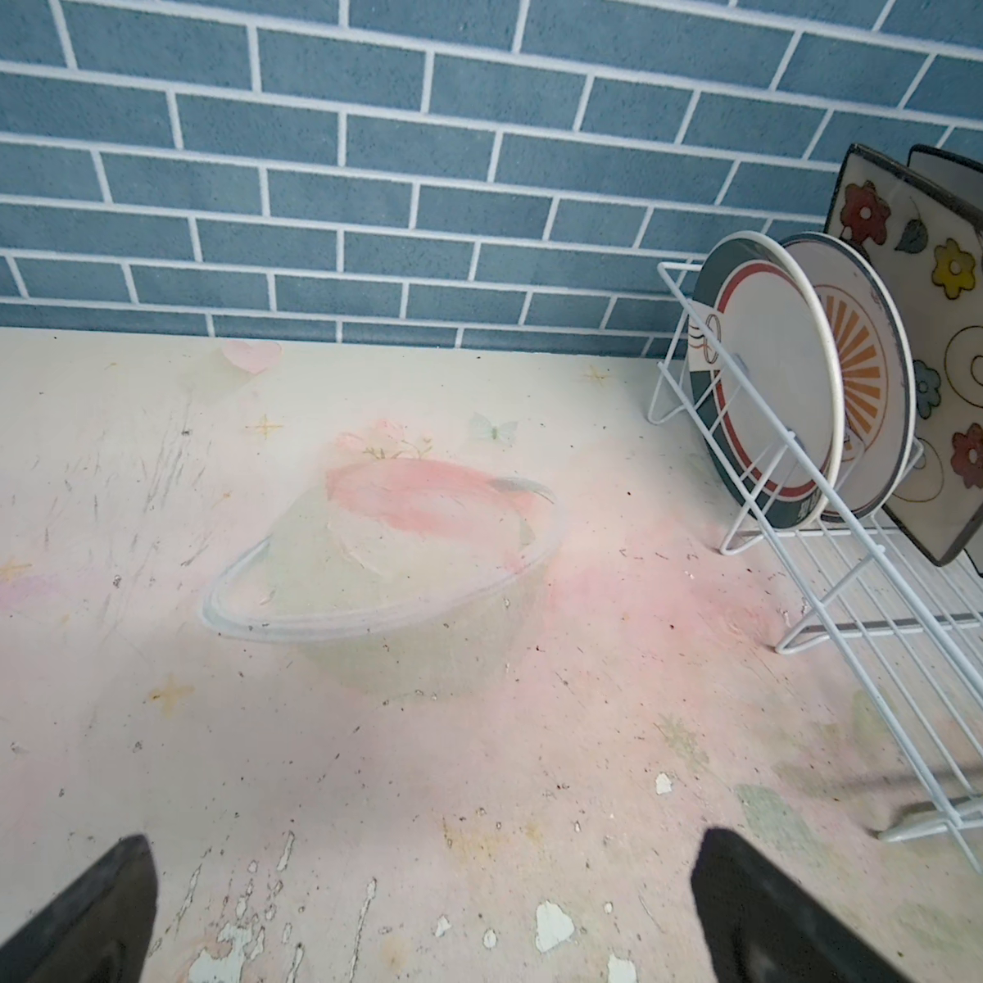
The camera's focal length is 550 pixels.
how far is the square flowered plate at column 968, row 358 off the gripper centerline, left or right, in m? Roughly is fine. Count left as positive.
-0.33
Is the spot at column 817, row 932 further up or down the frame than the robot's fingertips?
down
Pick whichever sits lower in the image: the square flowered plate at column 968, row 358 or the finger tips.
the finger tips
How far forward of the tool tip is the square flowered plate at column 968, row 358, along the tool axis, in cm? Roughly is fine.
28
